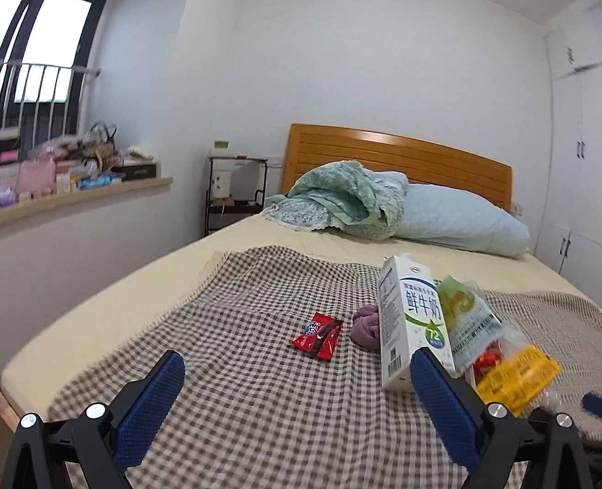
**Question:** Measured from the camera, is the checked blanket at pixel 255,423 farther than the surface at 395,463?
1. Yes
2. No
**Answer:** 1.

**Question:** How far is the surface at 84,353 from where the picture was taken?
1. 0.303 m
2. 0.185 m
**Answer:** 1.

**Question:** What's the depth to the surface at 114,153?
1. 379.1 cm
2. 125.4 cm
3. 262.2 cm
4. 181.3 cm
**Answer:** 2.

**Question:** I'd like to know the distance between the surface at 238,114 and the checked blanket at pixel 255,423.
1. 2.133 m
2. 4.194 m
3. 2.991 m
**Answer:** 1.

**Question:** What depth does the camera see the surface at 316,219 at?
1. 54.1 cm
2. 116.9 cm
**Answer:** 2.

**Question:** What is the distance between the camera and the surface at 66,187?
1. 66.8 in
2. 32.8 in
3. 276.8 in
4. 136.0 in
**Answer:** 2.

